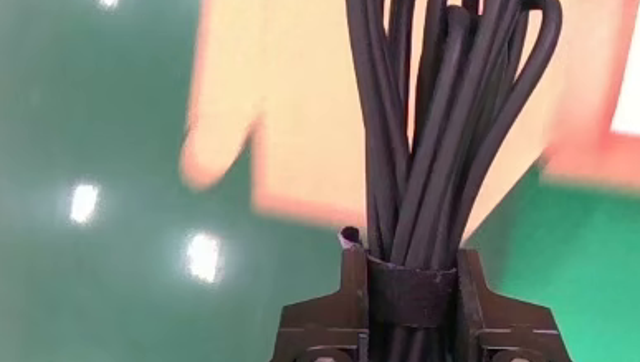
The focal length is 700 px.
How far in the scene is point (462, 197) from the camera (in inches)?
5.96

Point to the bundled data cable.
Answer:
[435, 104]

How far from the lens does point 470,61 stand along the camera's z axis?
143 millimetres

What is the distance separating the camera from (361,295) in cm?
14.2

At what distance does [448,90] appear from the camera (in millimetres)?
144

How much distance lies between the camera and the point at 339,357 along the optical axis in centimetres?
11.9

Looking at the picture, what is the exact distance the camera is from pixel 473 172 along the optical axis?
151 millimetres

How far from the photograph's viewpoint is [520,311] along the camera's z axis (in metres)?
0.138
